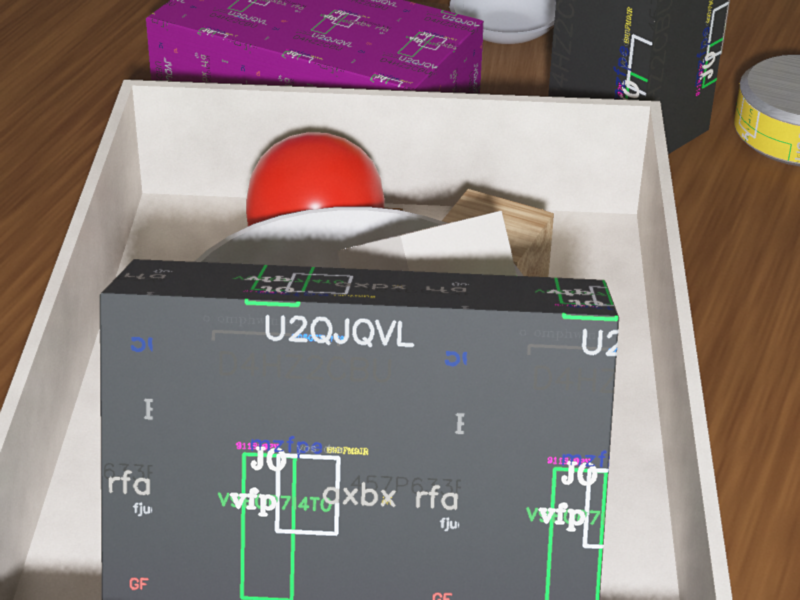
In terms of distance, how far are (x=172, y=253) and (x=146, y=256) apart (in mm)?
14

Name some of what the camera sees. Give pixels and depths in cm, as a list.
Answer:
- bowl [509,18]: 114.0 cm

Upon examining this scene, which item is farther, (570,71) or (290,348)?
(570,71)

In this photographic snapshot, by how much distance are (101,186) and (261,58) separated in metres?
0.175

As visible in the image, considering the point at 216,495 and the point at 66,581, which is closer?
the point at 216,495

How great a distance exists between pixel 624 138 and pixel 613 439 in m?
0.203

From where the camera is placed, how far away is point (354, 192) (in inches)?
33.47

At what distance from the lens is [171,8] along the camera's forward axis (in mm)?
1020

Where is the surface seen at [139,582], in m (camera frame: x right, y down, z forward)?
(-0.102, 0.111, 0.644)

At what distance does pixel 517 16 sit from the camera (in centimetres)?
114.2

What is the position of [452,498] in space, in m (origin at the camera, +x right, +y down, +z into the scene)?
(0.020, 0.076, 0.631)

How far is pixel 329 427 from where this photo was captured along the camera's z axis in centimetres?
62.7

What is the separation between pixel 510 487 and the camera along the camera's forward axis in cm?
62.9

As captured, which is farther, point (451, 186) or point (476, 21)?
point (476, 21)

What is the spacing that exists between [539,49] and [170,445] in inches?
22.16

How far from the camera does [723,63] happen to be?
1.103 meters

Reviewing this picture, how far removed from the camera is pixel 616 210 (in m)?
0.952

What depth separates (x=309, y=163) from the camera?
0.849 meters
